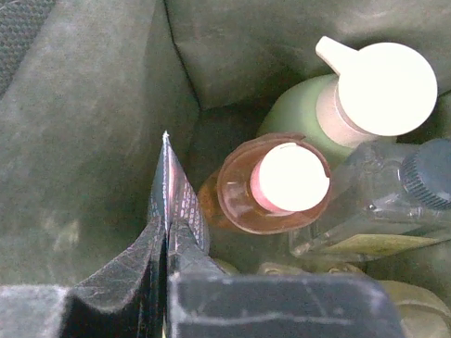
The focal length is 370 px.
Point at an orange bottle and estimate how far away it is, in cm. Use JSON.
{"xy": [269, 188], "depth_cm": 15.6}
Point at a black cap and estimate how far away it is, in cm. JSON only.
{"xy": [439, 171], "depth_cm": 17.9}
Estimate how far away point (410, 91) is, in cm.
17.9
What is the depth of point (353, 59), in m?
0.182
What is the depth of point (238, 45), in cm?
22.0
